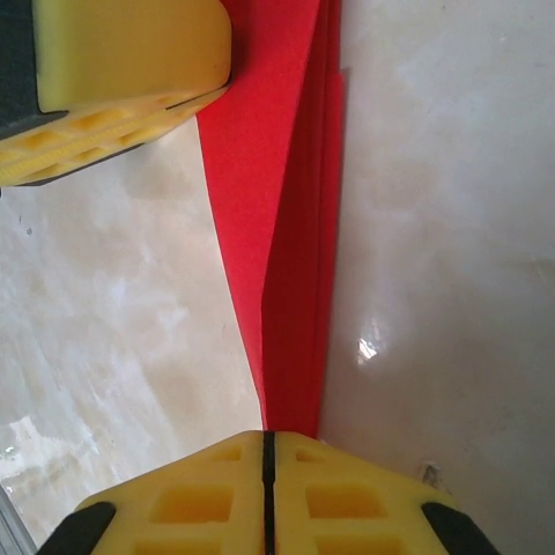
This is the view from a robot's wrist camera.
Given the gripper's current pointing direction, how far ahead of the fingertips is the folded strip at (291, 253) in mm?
16 millimeters

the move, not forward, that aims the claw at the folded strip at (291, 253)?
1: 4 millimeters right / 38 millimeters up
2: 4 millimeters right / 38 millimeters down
1

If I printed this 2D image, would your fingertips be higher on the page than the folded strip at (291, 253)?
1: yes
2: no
2

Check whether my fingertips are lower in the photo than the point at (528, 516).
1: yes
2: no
2

